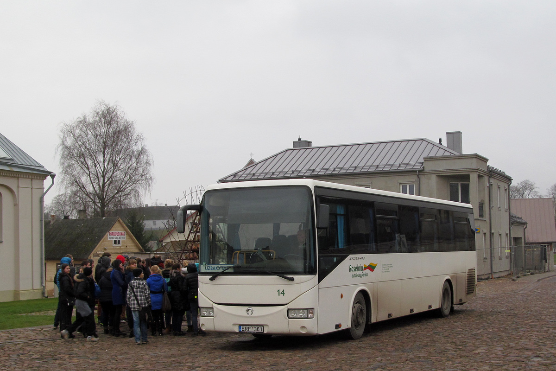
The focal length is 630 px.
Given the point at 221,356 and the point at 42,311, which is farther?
the point at 42,311

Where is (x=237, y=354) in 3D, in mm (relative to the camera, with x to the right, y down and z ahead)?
(-705, 2961, 11086)

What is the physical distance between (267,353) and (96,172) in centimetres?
4657

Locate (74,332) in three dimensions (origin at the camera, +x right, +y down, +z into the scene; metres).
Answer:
(-4.71, 3.41, 14.62)

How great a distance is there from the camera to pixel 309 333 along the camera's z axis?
427 inches

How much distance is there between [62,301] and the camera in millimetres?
13711

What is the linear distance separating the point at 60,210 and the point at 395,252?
165 ft

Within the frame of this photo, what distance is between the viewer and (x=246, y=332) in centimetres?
1110

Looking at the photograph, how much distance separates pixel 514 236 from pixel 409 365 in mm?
48562

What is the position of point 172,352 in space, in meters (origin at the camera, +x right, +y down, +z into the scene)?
(-1.95, 3.06, 11.60)

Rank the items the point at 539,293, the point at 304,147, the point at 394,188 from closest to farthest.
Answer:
the point at 539,293 < the point at 394,188 < the point at 304,147

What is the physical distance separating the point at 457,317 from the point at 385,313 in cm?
405

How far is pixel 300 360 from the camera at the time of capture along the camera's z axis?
33.3 ft

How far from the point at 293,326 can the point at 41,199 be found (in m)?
22.3

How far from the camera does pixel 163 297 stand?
1377 cm

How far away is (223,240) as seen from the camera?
37.6 feet

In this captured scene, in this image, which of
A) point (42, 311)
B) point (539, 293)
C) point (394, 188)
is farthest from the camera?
point (394, 188)

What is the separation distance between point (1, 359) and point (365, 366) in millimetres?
6348

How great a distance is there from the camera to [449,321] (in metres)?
16.1

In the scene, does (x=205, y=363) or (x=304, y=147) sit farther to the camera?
(x=304, y=147)

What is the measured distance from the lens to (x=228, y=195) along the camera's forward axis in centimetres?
1172

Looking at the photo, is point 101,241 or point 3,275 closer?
point 3,275

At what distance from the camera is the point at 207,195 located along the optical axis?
11.9 meters
